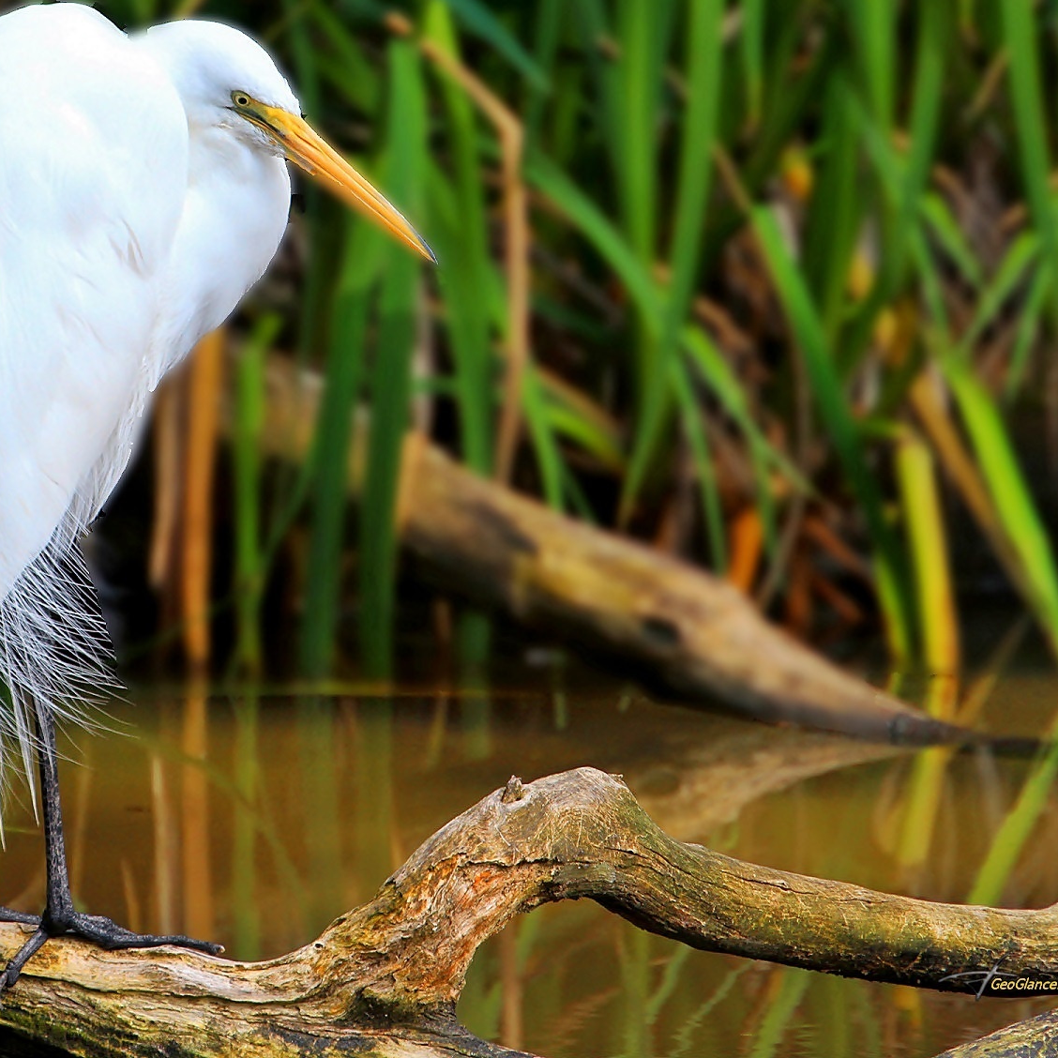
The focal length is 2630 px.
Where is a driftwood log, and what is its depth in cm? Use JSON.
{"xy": [602, 585], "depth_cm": 264.2}
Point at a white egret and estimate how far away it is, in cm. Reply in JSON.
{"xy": [4, 406], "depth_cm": 185.9}
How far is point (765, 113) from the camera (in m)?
3.001
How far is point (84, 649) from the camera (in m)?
2.029
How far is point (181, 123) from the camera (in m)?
1.927
